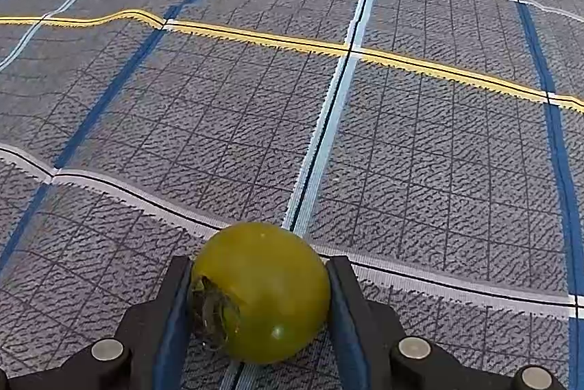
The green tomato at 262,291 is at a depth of 9.4 centimeters.
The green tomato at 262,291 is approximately 3.7 centimeters in width.
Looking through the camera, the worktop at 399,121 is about 16.9 centimeters away.
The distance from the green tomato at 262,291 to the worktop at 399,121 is 10.5 centimeters.
